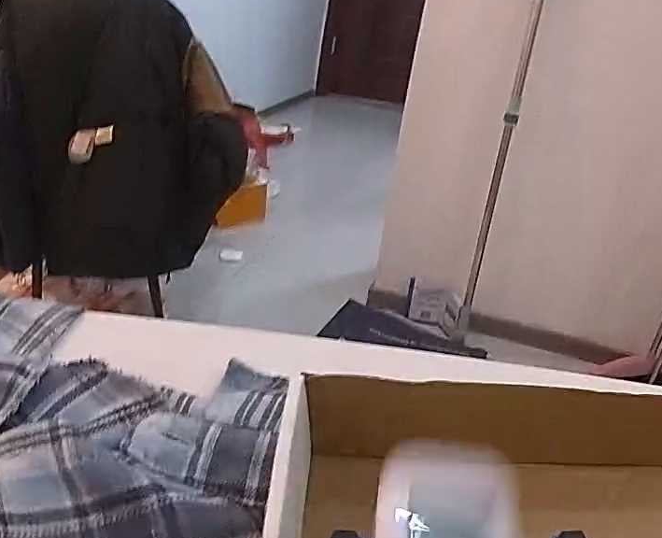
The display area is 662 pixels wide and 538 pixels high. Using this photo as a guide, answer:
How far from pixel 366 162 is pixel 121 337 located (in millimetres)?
2759

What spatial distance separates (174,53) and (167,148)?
0.205 meters

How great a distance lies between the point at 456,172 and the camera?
4.733ft

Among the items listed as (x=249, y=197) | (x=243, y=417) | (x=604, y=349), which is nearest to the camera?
(x=243, y=417)

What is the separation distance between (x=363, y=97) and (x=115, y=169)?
3201mm

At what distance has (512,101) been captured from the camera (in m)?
1.284

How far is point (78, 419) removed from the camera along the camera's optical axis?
210 mm

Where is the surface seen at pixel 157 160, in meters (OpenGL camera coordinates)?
(-0.372, 0.240, -1.172)

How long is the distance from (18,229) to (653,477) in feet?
4.392

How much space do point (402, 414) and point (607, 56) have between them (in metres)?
1.297

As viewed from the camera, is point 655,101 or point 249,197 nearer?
point 655,101

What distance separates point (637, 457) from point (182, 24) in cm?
122.0

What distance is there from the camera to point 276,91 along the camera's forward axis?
3596mm

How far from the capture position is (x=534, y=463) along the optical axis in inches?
8.04

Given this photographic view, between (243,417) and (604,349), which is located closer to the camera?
(243,417)

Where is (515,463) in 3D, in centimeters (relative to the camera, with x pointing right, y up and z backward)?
(7.1, -7.5, -20.4)

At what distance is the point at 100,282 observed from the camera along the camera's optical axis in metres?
1.613

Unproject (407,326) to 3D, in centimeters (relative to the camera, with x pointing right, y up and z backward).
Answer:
(20.9, -15.7, -155.4)

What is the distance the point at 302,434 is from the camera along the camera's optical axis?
18.2 centimetres

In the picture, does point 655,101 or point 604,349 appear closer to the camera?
point 655,101

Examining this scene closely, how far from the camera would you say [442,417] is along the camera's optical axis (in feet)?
0.642

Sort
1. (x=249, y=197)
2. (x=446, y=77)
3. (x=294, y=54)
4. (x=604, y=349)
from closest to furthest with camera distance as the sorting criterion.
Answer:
1. (x=446, y=77)
2. (x=604, y=349)
3. (x=249, y=197)
4. (x=294, y=54)

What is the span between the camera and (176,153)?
1193mm
